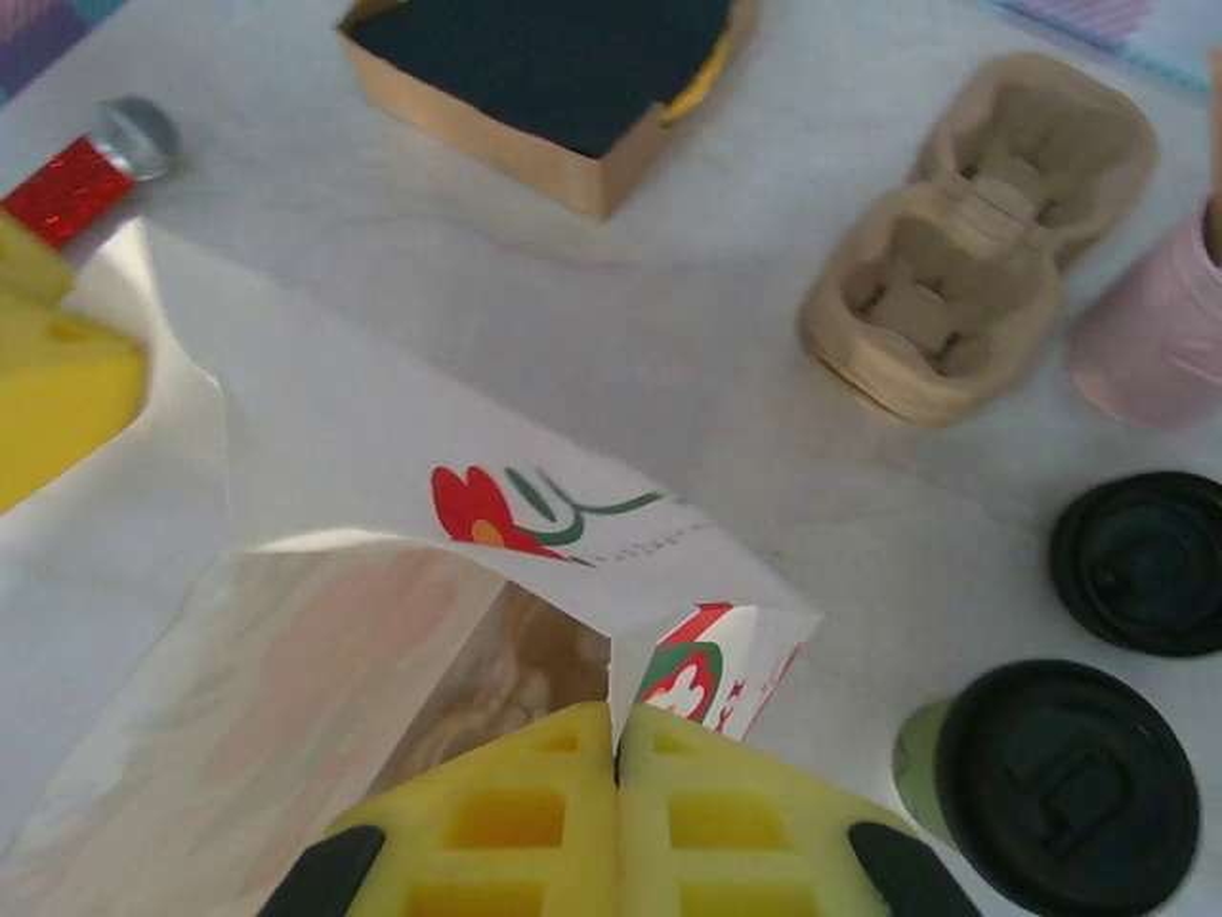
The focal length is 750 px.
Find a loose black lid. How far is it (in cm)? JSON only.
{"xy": [1146, 560], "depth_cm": 37.4}
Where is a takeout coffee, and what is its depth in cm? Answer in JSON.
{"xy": [1060, 784], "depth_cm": 25.6}
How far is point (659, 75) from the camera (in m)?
0.476
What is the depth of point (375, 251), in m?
0.486
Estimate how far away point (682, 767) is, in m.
0.073
